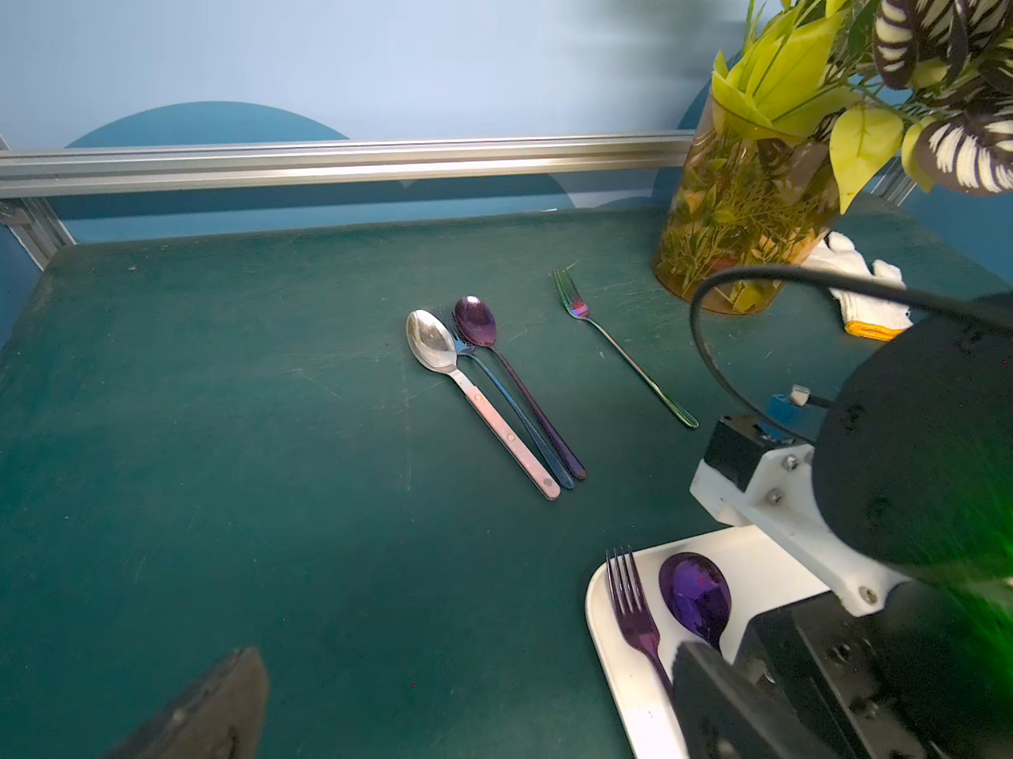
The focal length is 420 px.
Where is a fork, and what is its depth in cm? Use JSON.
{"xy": [563, 280], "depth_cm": 48.0}
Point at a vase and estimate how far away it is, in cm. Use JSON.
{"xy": [753, 212], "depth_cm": 39.2}
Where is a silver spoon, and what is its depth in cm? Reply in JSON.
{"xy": [432, 343], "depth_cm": 38.2}
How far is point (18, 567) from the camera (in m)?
0.276
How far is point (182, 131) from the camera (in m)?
0.449
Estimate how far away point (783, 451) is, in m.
0.181
